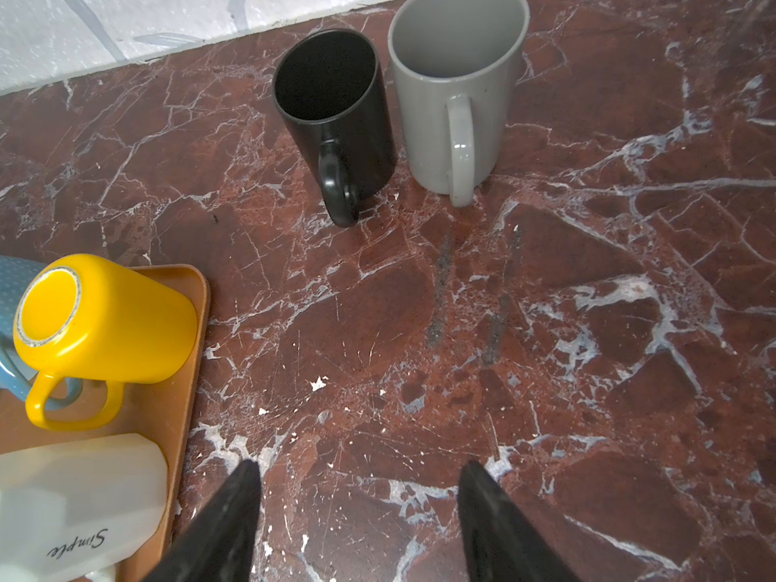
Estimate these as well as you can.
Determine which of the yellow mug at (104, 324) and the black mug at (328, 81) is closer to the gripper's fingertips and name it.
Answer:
the yellow mug
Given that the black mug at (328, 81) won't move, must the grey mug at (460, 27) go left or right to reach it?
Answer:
left
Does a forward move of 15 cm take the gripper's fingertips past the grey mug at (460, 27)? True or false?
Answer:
false
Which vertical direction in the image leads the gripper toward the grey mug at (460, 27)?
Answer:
up
